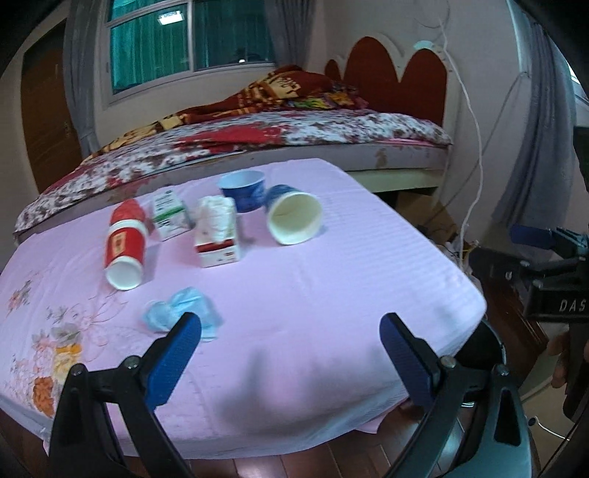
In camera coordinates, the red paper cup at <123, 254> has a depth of 22.6 cm.
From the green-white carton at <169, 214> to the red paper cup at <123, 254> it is 11.1 cm.
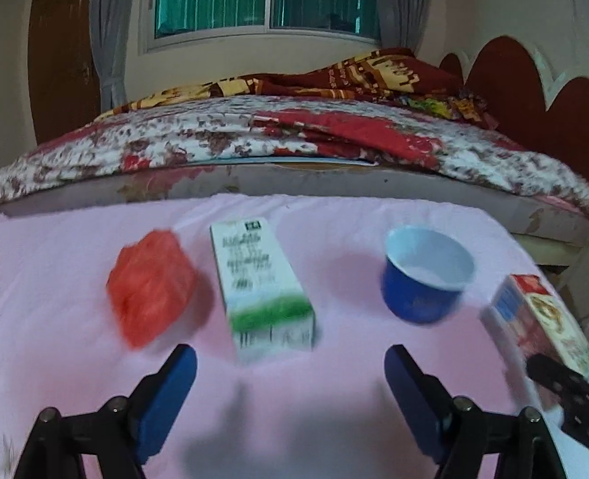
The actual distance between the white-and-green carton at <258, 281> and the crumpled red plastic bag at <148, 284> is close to 7.5 cm.
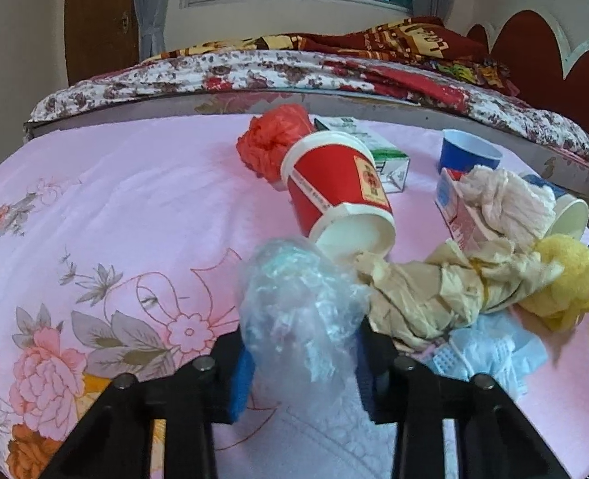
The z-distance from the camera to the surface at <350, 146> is 18.1 cm.
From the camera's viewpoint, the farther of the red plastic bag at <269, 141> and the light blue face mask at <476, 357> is the red plastic bag.
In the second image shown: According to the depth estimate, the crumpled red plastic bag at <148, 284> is 15.6 cm from the camera.
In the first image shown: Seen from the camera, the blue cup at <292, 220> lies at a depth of 29.5 cm.
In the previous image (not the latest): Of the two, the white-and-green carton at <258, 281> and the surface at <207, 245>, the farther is the surface at <207, 245>.
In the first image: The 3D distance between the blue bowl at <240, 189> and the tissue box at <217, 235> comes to 12.5 cm.
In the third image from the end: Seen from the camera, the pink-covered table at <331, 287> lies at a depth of 23.7 cm.
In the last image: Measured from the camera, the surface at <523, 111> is 48.6 cm away.
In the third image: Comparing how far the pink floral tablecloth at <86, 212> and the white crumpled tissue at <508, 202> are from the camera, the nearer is the white crumpled tissue.
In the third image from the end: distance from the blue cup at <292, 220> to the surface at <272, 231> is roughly 3.3 cm
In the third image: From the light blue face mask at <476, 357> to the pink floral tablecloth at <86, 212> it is 31.9 cm.
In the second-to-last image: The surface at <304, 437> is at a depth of 12.9 cm.
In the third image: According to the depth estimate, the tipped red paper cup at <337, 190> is 15.3 cm from the camera.
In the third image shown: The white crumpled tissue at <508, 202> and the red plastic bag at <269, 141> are 19.7 cm apart.
